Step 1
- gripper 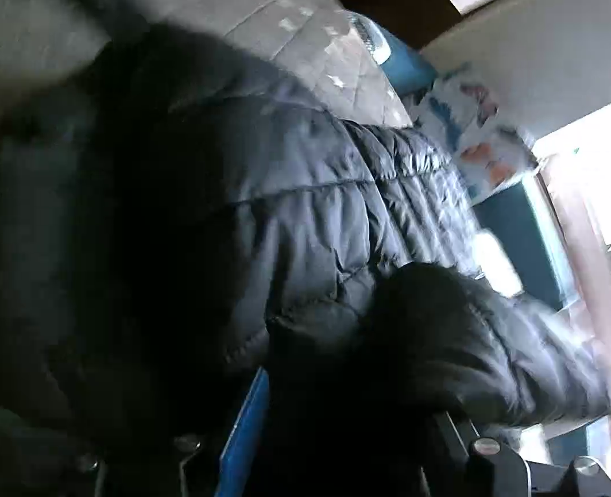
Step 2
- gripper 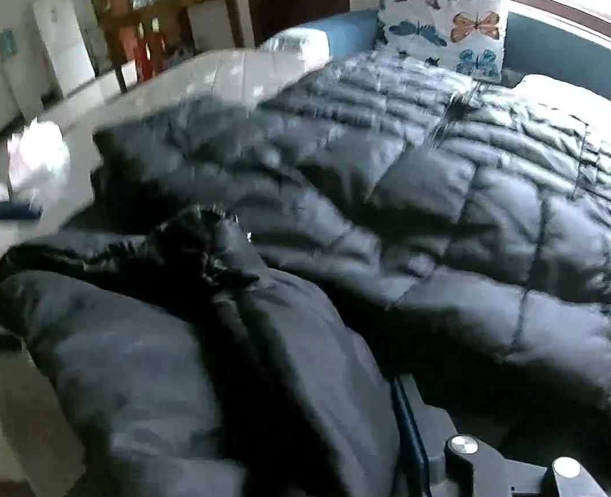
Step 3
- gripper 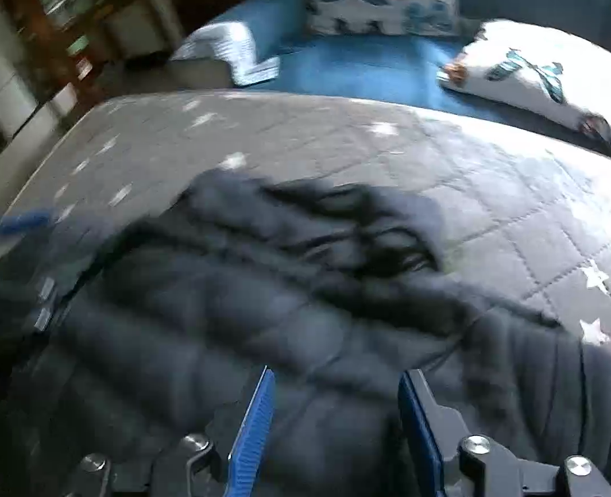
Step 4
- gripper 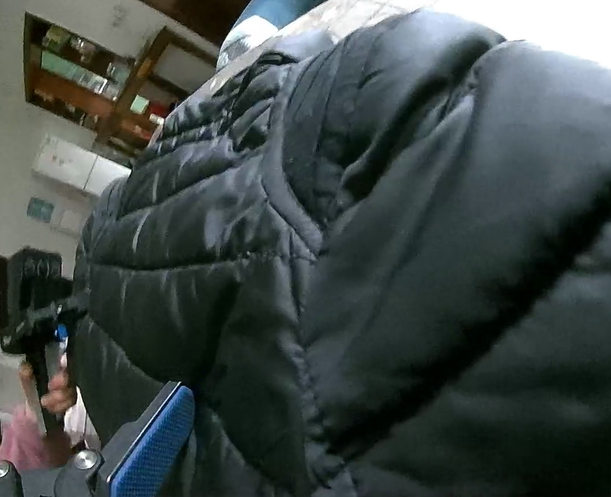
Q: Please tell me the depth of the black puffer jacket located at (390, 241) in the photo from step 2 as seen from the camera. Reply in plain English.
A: Around 0.19 metres.
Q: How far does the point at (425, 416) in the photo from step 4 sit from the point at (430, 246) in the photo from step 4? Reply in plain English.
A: ~0.04 metres
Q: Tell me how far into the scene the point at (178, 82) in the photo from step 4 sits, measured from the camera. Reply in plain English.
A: Depth: 2.70 metres.
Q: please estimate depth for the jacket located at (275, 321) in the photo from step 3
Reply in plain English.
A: The jacket located at (275, 321) in the photo from step 3 sits about 0.14 metres away.
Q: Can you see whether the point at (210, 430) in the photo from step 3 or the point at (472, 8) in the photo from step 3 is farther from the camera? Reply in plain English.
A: The point at (472, 8) in the photo from step 3 is the more distant one.
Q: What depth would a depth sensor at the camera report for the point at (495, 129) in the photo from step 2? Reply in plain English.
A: It's 0.31 metres away.
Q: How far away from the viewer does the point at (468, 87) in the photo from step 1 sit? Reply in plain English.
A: That's 1.41 metres.
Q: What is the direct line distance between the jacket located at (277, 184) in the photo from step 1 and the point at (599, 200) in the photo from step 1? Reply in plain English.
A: About 2.57 metres apart.
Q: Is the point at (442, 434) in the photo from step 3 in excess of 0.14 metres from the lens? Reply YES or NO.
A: NO
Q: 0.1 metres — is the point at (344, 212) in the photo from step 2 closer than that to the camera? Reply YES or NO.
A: NO
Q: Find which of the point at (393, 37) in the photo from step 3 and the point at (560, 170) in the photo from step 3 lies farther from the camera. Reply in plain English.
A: The point at (393, 37) in the photo from step 3 sits farther back.
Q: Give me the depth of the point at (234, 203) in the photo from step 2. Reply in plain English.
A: The camera is 0.21 metres from the point at (234, 203) in the photo from step 2.
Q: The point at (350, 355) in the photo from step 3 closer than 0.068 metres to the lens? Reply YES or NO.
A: NO
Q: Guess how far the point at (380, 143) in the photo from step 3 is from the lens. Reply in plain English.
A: The depth is 0.26 metres.
